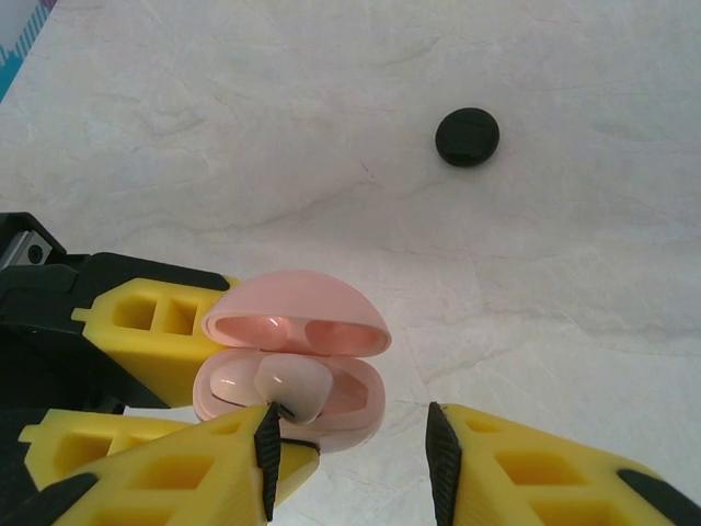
The pink case at [308, 312] left of the hand?
A) No
B) Yes
B)
Horizontally in the frame, is the hand to the right or left of the pale earbud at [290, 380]?
A) left
B) right
B)
Does a forward move of 24 mm leave the gripper's fingertips short of the pale earbud?
A) No
B) Yes
A)
